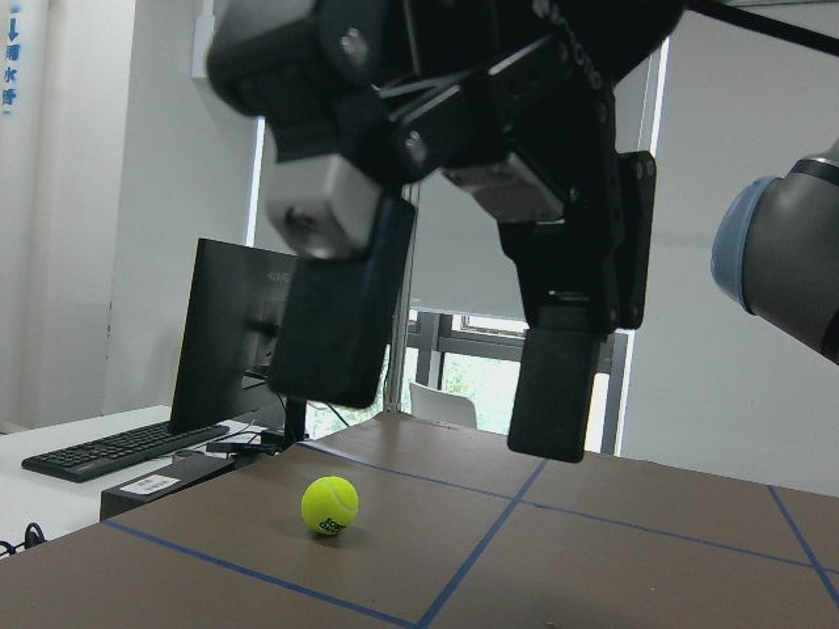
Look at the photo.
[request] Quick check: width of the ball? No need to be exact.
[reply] Width-wise, the ball comes in at 67 mm.
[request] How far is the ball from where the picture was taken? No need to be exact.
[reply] The camera sees the ball at a depth of 720 mm.
